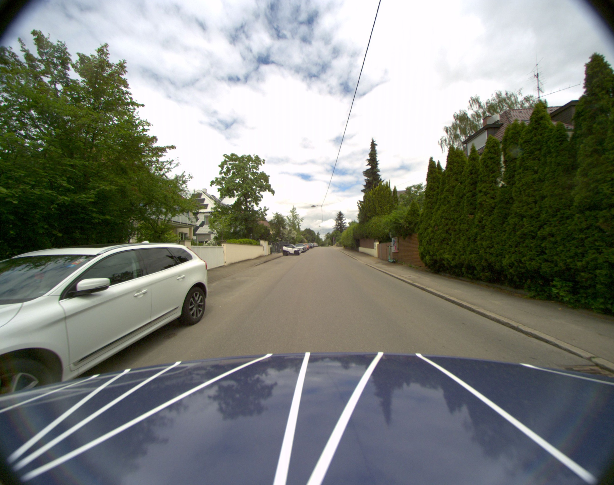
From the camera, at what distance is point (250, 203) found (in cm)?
2547

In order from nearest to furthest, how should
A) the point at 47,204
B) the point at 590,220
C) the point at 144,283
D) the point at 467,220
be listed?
the point at 144,283, the point at 590,220, the point at 47,204, the point at 467,220

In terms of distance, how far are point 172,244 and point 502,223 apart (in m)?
12.6

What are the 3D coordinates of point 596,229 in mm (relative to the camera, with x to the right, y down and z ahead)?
(5378, -294, 4020)

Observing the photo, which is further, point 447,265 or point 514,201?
point 447,265

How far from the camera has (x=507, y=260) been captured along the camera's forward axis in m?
5.82

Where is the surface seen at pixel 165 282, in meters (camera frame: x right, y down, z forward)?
(-2.40, 0.64, 3.63)

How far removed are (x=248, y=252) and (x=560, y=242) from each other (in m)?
19.2

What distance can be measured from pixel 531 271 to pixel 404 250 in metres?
8.40

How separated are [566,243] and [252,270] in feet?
43.8

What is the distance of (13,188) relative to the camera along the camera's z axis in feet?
17.2

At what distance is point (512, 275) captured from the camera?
565cm

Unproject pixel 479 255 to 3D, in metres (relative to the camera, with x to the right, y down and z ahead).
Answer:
(5.43, 0.34, 6.82)

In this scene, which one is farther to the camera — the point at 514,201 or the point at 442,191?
the point at 442,191

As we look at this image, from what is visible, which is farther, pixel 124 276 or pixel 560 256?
pixel 560 256

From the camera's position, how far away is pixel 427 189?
982 cm

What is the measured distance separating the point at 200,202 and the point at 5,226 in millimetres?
32879

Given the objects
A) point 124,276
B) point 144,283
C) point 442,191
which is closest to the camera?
point 124,276

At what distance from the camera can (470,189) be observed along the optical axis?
740 centimetres

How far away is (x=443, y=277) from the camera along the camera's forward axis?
30.5ft

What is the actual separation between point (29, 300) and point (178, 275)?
1.83 meters

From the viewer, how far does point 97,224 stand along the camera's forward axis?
6.13 metres

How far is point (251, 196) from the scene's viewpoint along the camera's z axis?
997 inches
